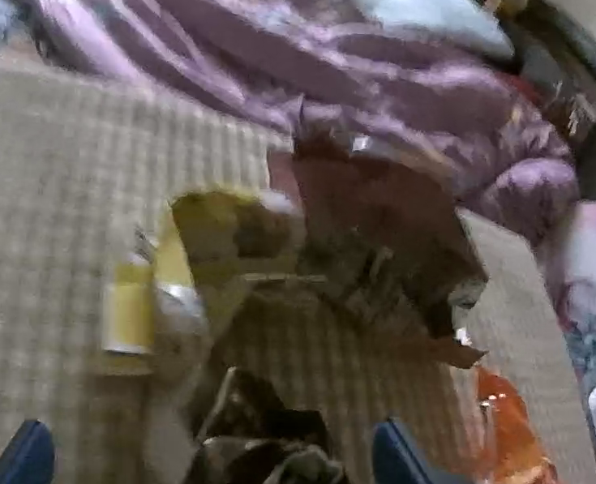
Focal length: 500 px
Question: hey which is further back, the point at <23, 14> or the point at <529, 482>
A) the point at <23, 14>
B) the point at <529, 482>
Answer: A)

Question: Estimate how far the point at <105, 456> lies from the point at <23, 14> in the physical scene.
A) 165 cm
B) 104 cm
Answer: B)

Question: what's the real distance the point at <578, 261> to the point at <504, 39>
A) 77 cm
B) 42 cm
Answer: A)

